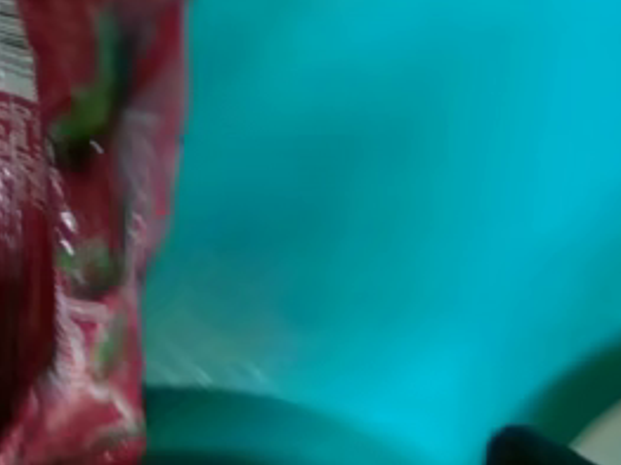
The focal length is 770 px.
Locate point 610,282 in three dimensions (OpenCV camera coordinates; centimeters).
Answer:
(6.3, 1.0, 18.3)

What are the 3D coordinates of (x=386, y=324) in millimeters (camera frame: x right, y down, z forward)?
(15, 20, 176)

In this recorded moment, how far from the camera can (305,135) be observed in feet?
0.506

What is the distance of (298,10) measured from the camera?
144 mm

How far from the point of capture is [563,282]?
7.12 inches

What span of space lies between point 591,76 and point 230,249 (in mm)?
79

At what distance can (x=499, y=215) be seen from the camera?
171 mm

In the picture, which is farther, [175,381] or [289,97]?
[175,381]

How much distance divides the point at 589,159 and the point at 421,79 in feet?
0.132

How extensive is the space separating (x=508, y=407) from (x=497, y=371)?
0.011m

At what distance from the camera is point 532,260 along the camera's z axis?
0.581ft

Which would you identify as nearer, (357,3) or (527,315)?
(357,3)

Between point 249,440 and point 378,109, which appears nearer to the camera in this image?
point 378,109

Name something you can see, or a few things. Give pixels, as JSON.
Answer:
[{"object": "red-and-silver wrapper", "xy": [64, 230]}]

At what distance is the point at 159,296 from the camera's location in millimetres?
162

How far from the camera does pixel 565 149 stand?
16.7 centimetres

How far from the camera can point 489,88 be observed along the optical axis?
159 mm
